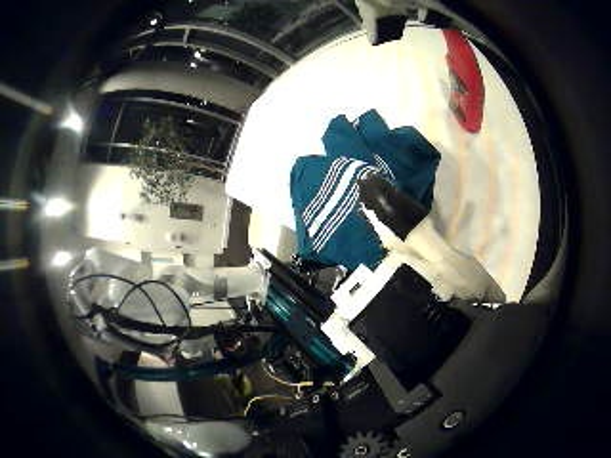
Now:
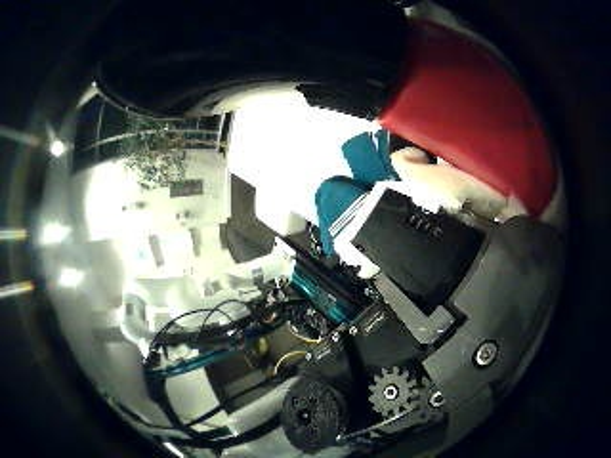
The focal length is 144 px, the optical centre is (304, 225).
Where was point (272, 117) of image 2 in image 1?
[266, 136]
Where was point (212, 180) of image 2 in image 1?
[212, 209]
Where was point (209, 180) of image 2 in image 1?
[209, 208]
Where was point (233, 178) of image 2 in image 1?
[233, 208]
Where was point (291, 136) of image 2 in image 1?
[280, 148]
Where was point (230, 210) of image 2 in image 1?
[226, 242]
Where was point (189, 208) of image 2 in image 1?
[186, 233]
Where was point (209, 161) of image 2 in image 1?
[211, 189]
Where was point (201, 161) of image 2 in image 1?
[204, 187]
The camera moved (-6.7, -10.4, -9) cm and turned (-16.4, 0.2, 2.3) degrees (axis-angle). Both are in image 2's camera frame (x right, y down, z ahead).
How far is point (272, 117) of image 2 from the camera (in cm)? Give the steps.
In image 1: (266, 136)
Lens distortion: too large to triangulate
Depth: about 64.0 cm
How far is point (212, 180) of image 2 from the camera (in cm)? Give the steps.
In image 1: (212, 209)
Lens distortion: too large to triangulate
Depth: about 275.4 cm
